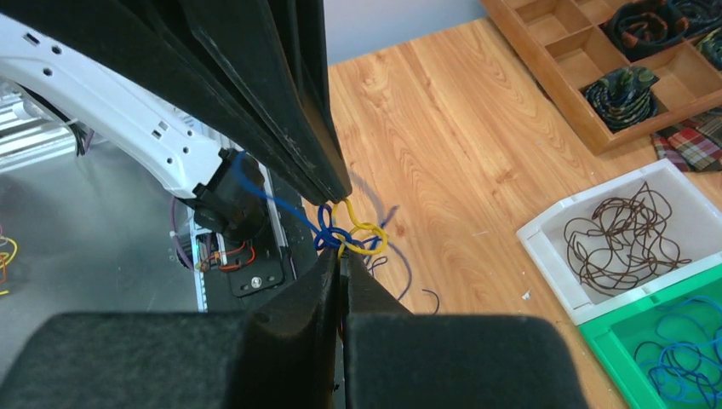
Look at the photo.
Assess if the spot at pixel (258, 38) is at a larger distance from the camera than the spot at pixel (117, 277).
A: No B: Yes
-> A
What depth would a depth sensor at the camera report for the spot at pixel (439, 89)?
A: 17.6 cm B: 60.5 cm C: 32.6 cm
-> B
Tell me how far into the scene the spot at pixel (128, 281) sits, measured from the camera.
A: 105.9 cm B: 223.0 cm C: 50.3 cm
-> C
